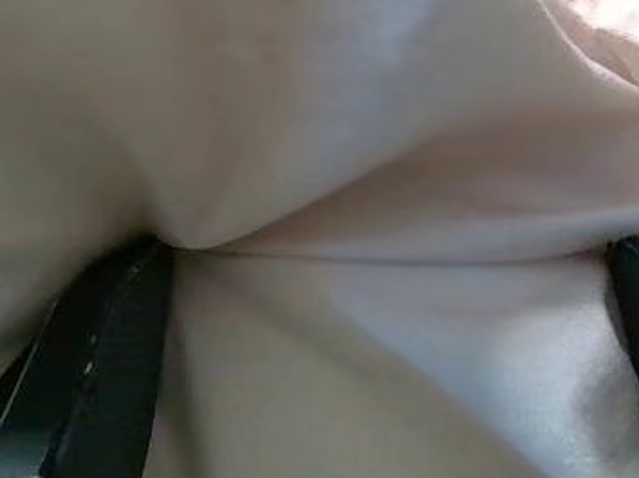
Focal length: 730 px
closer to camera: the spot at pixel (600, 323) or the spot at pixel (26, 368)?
the spot at pixel (26, 368)
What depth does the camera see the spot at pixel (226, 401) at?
0.097 m
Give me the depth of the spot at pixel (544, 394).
0.092 m
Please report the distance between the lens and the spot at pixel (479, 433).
0.093 m
